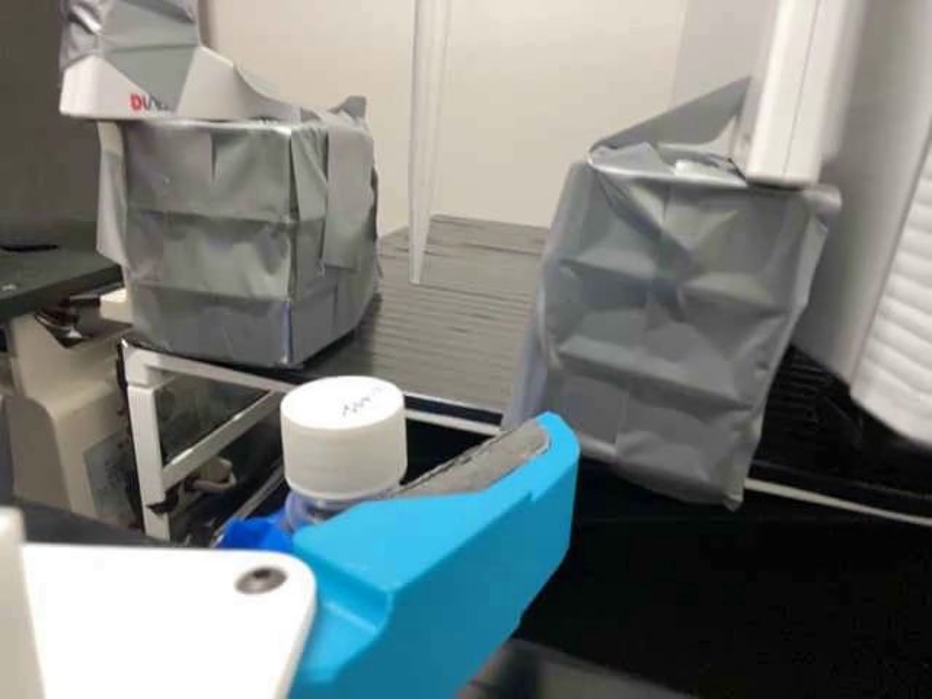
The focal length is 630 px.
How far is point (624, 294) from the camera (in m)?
0.226
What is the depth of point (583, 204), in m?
0.220
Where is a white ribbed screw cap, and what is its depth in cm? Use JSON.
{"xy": [342, 423], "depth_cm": 18.9}
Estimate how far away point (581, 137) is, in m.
0.746
